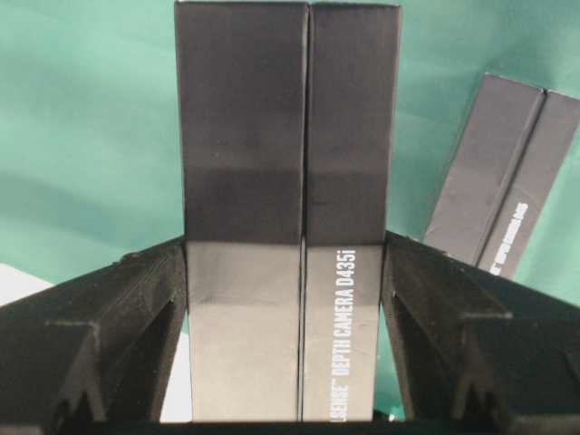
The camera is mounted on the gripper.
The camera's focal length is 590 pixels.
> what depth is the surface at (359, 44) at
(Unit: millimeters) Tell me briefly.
The surface at (359, 44) has a depth from the camera of 130mm.
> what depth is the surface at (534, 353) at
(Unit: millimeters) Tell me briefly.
The surface at (534, 353) has a depth from the camera of 82mm.
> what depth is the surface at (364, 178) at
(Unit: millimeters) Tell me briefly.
The surface at (364, 178) has a depth from the camera of 140mm.
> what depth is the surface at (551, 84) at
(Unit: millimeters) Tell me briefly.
The surface at (551, 84) has a depth from the camera of 375mm.
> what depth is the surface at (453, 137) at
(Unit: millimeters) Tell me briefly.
The surface at (453, 137) has a depth from the camera of 399mm.
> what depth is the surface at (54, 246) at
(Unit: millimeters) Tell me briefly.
The surface at (54, 246) has a depth from the camera of 514mm.
